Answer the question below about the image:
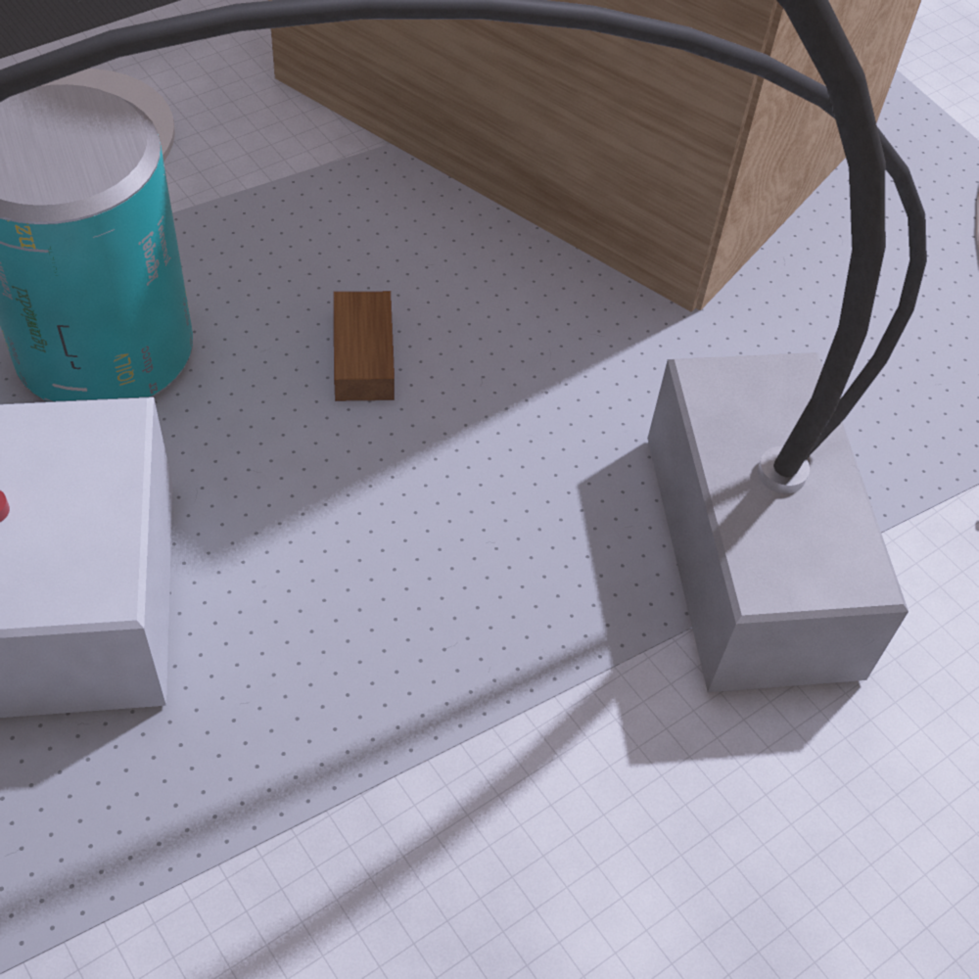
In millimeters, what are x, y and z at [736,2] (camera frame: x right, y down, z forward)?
(89, -176, 479)

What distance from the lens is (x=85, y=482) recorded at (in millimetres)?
450

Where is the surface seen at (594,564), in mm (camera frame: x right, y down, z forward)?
(41, 29, 512)

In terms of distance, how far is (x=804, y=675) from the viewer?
47.8 centimetres

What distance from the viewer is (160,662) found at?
1.486 ft

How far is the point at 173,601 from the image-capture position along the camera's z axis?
49.0cm

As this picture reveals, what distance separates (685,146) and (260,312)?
194 millimetres

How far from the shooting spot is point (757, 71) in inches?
13.62

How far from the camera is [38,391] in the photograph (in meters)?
0.533

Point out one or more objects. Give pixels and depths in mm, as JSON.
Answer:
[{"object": "block", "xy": [363, 346], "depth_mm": 552}]

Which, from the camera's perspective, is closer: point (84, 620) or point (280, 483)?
point (84, 620)

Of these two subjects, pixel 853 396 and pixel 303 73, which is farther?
pixel 303 73

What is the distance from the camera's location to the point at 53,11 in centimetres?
205.3

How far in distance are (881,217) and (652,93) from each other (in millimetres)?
207

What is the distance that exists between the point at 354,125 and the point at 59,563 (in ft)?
1.036

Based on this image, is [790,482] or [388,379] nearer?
[790,482]

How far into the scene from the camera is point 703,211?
55.3 centimetres
